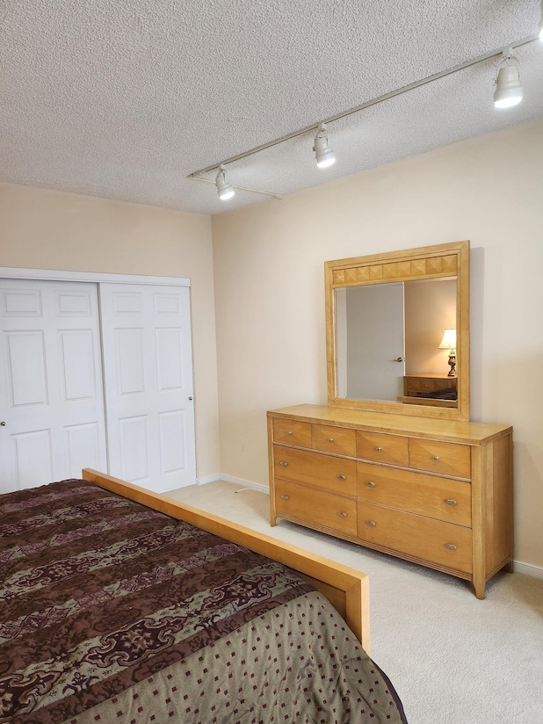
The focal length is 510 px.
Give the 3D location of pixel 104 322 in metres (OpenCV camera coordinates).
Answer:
(-1.40, -0.33, 4.27)

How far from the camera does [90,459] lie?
13.8ft

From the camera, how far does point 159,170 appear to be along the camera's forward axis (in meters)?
3.53

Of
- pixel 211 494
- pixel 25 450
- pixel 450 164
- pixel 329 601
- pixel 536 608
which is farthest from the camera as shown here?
pixel 211 494

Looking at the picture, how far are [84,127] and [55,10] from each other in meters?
1.04

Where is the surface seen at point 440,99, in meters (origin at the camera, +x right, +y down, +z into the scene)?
(0.85, -1.32, 2.57)

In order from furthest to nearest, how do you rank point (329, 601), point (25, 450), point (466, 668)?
1. point (25, 450)
2. point (466, 668)
3. point (329, 601)

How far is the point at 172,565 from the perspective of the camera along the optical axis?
5.80 ft

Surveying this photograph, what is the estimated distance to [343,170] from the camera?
366 centimetres

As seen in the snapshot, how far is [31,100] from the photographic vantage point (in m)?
2.43

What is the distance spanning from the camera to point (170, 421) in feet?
15.6

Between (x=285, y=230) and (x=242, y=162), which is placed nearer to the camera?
(x=242, y=162)

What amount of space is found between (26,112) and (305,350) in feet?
8.32

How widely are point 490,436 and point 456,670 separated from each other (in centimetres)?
116

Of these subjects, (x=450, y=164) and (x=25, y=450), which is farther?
(x=25, y=450)

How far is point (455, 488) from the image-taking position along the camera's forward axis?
2787 mm

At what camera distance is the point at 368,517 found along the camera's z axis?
323 cm

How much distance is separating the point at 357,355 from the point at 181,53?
2.33m

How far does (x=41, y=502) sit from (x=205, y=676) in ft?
5.26

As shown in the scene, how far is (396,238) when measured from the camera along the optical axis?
3.53 meters

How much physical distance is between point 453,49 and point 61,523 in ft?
8.57

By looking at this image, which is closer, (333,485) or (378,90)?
(378,90)

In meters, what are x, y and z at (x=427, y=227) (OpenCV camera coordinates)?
(1.03, -0.89, 3.36)
